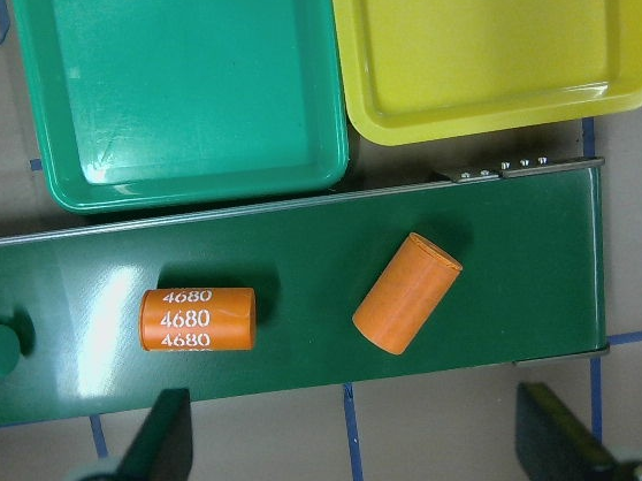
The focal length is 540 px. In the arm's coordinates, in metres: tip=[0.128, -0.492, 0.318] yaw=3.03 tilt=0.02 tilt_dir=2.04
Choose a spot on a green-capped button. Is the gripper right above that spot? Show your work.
Green-capped button: pixel (0, 345)
Going straight down, the gripper lands at: (324, 239)
Error right in the image ≈ -0.247 m
Error up in the image ≈ -0.074 m
Image right, in the arm's axes = (cos(yaw), sin(yaw)) = (cos(3.03), sin(3.03)) = (-0.994, 0.111)
Image up, in the arm's axes = (-sin(yaw), cos(yaw)) = (-0.111, -0.994)
Move = error right × image right + error up × image up = -0.247 × (-0.994, 0.111) + (-0.074) × (-0.111, -0.994) = (0.254, 0.046) m
Goal = tip + move = (0.128, -0.492) + (0.254, 0.046) = (0.382, -0.446) m
Length of the move = √(0.254² + 0.046²) = 0.258 m
Lined up (within 0.02 m)? 0.258 ≥ 0.02, so no
